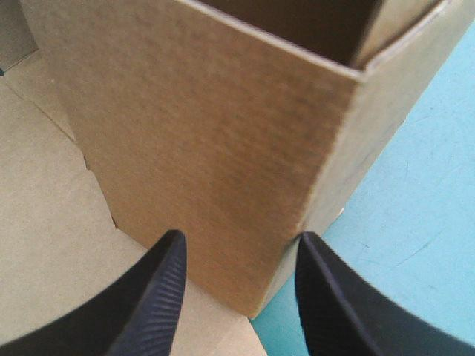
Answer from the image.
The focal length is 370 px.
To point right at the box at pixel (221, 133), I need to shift 0.5 cm to the left and 4.5 cm up.
